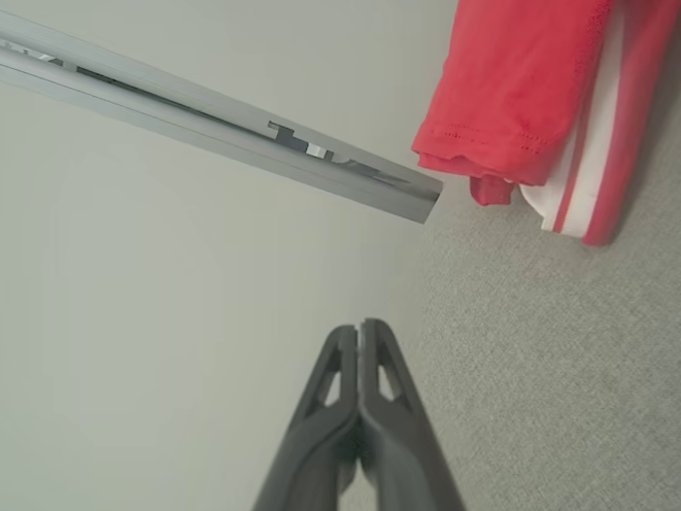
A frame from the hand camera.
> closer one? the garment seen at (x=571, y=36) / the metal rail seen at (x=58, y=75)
The garment.
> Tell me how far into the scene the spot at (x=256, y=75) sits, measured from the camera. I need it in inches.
25.0 in.
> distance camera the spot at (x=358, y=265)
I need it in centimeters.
74.1 cm.
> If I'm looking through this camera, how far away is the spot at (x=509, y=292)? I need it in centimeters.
25.4 cm.
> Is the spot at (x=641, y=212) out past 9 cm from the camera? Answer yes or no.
Yes.
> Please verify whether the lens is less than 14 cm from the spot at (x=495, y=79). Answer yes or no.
No.
